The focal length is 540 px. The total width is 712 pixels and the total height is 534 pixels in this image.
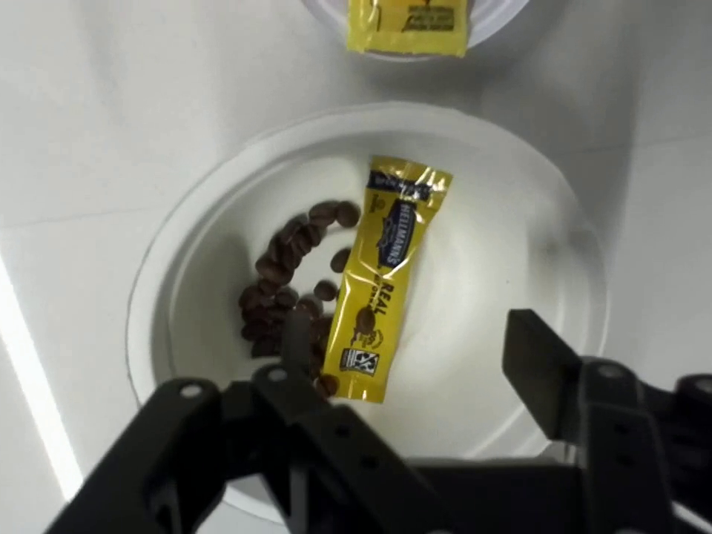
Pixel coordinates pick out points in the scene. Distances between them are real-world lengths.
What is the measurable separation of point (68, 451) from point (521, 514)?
217 mm

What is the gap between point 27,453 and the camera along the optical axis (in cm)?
23.0

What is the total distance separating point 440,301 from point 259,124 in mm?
99

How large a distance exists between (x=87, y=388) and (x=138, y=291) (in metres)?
0.10

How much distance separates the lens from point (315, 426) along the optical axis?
0.316 ft

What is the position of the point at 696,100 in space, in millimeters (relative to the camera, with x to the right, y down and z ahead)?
(127, -63, 216)

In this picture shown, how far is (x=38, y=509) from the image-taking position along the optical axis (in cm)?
24.4

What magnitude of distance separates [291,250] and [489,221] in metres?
0.07

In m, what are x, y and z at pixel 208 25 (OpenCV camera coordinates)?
(-0.048, -0.079, 0.176)

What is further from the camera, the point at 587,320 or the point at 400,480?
the point at 587,320

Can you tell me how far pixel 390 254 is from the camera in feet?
0.64

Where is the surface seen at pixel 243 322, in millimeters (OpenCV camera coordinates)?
(-43, 21, 207)

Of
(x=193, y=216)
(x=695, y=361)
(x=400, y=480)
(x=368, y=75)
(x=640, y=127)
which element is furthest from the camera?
(x=695, y=361)

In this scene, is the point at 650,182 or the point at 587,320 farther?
the point at 650,182

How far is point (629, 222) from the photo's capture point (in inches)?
9.20

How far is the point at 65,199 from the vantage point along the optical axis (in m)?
0.19

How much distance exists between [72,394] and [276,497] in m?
0.15

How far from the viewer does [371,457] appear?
3.51 inches

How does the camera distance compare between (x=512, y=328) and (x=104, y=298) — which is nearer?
(x=512, y=328)

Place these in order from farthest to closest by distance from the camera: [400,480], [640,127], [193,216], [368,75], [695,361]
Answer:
[695,361] → [640,127] → [368,75] → [193,216] → [400,480]

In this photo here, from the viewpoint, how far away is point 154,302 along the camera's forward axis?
0.15 meters

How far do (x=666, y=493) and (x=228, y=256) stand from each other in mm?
149

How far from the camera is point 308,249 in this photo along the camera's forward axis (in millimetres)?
202
